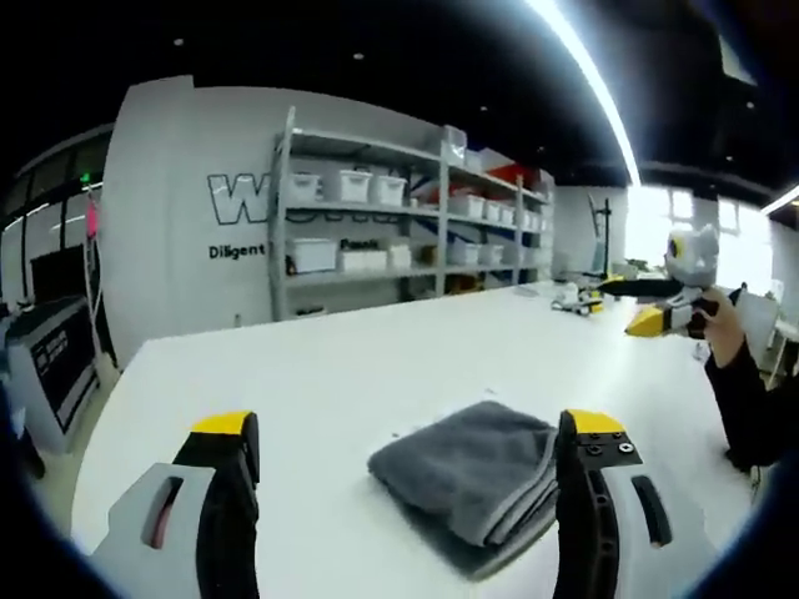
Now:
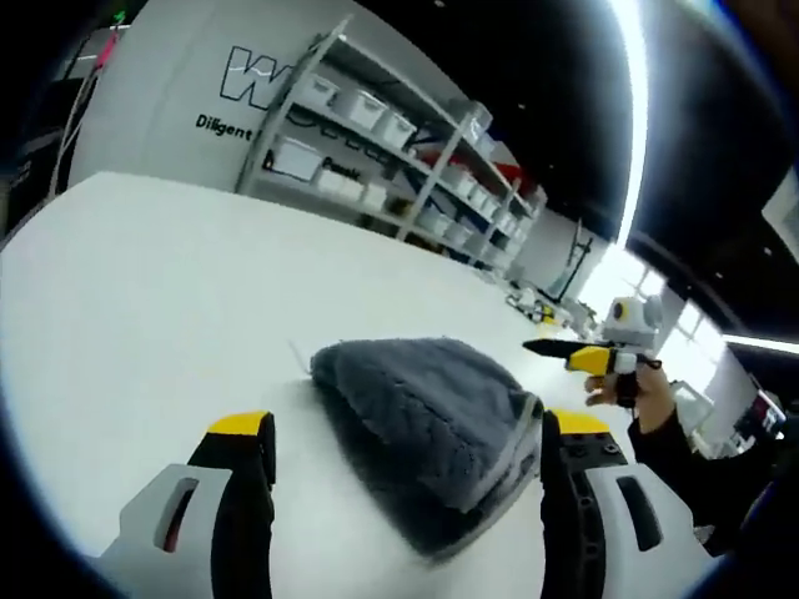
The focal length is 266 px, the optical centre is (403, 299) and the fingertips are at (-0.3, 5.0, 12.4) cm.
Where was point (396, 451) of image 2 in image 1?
[429, 515]
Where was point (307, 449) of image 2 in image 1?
[373, 524]
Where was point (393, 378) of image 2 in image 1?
[420, 467]
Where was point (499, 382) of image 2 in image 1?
[525, 429]
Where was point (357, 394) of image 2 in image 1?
[397, 484]
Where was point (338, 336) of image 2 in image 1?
[392, 428]
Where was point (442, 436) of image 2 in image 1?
[455, 502]
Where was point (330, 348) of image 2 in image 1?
[376, 453]
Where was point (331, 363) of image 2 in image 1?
[378, 466]
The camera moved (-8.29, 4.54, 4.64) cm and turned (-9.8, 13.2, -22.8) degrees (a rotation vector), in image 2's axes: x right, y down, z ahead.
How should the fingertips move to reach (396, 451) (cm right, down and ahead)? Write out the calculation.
Match in image 1: (429, 515)
Lens distortion: too large to triangulate
Depth by eye ≈ 14.1 cm
Right of the camera ≈ -0.4 cm
Down from the camera ≈ 9.2 cm
From the fingertips = (right, down, depth) − fingertips = (-0.4, 9.2, 14.1) − (-0.3, 5.0, 12.4) = (-0.1, 4.2, 1.7) cm
Would closing now pinch that exact spot? no
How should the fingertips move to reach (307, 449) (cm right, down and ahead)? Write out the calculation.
Match in image 1: (373, 524)
Lens distortion: too large to triangulate
Depth by eye ≈ 15.3 cm
Right of the camera ≈ -6.6 cm
Down from the camera ≈ 10.4 cm
From the fingertips = (right, down, depth) − fingertips = (-6.6, 10.4, 15.3) − (-0.3, 5.0, 12.4) = (-6.3, 5.4, 2.9) cm
Would closing now pinch that exact spot? no
